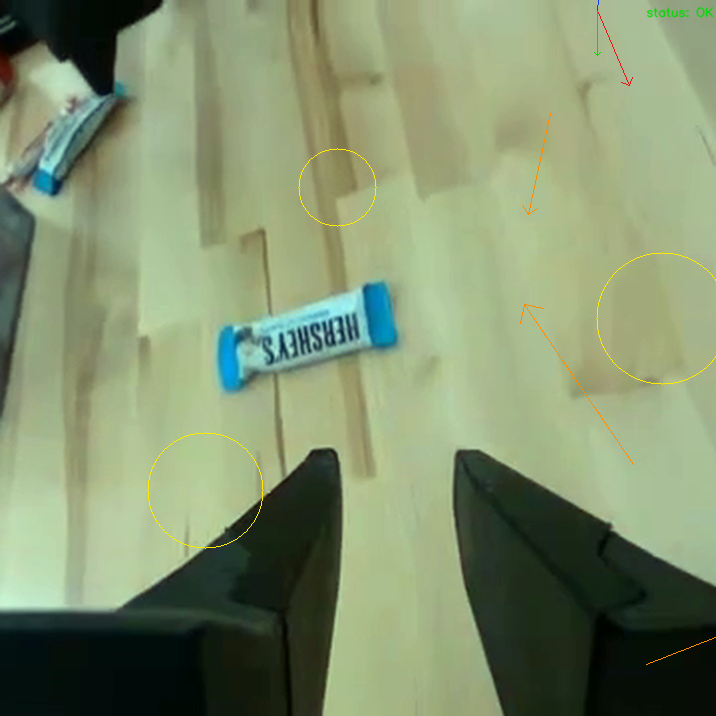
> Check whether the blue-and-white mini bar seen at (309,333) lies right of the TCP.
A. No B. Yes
A. No
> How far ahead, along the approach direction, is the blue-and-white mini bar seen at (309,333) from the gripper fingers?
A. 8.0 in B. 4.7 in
A. 8.0 in
